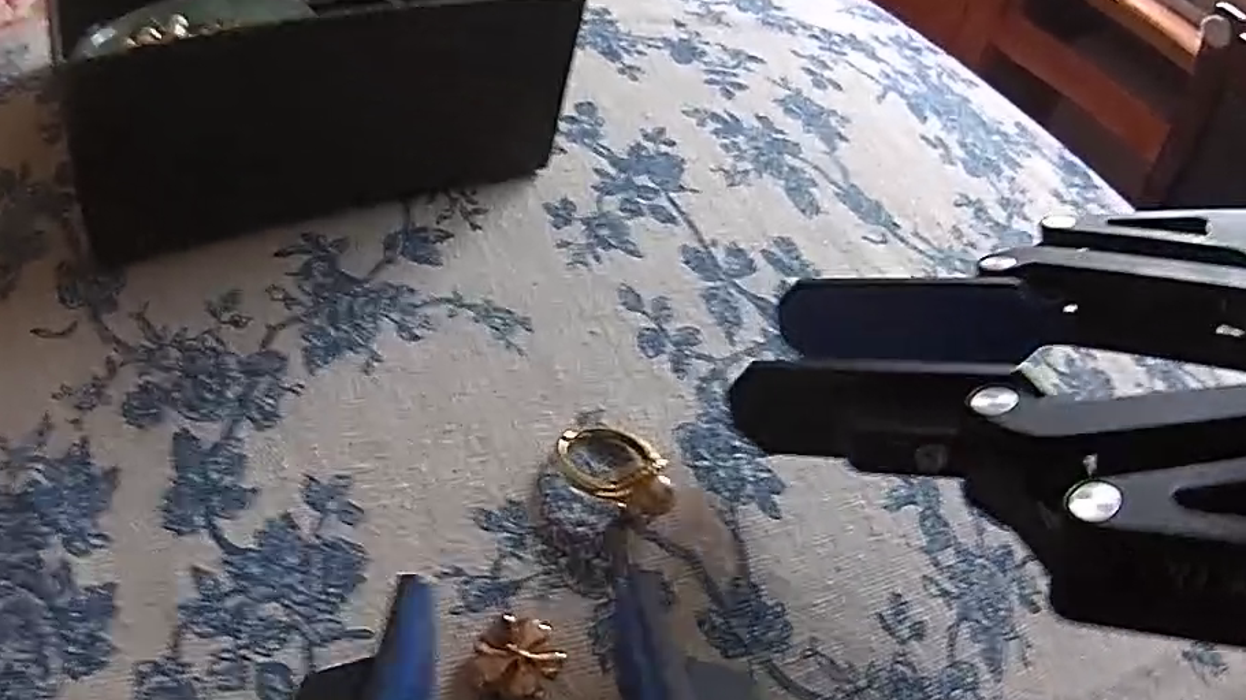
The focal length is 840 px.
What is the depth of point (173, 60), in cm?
15.2
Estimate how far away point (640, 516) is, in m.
0.162
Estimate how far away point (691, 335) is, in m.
0.199
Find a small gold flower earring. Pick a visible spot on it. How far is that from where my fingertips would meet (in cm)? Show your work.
Where the fingertips would meet: pixel (525, 610), depth ≈ 13.1 cm
Small gold flower earring: pixel (516, 665), depth ≈ 13.3 cm
Forward = object depth - fingertip depth = 13.3 - 13.1 = 0.2 cm
Right of the fingertips ≈ -0.1 cm
Down from the fingertips ≈ 1.0 cm
Total distance = √(forward² + right² + down²) = √(0.2² + (-0.1)² + 1.0²) = 1.0 cm
